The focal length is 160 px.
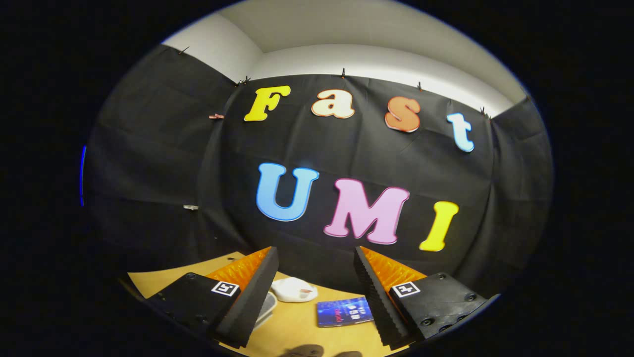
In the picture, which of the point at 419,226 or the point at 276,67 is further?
the point at 276,67

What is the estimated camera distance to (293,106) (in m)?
0.852

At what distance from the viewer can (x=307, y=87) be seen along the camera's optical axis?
85.2 centimetres

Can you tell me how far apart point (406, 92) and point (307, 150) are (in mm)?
730

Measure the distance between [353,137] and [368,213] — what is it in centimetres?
42.8

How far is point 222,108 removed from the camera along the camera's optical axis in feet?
3.163

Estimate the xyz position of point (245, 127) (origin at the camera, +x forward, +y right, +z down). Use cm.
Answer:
(91.3, -49.2, -43.0)

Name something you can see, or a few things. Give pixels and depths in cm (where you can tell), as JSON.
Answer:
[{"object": "wooden table", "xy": [297, 325]}, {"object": "white shoe", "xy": [294, 289], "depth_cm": 47.9}]

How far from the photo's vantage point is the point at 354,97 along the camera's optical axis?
0.778 meters

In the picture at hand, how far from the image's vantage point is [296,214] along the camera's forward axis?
784mm

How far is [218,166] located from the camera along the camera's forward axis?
961 mm

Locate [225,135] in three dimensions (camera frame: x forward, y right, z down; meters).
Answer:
(0.948, -0.674, -0.401)

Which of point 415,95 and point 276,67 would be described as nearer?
point 415,95

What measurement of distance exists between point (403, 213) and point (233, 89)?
5.213 feet

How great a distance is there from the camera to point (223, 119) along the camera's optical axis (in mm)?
977

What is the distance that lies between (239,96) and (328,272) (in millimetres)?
1486

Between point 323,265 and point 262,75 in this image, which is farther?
point 262,75

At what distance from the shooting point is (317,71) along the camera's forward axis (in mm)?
899
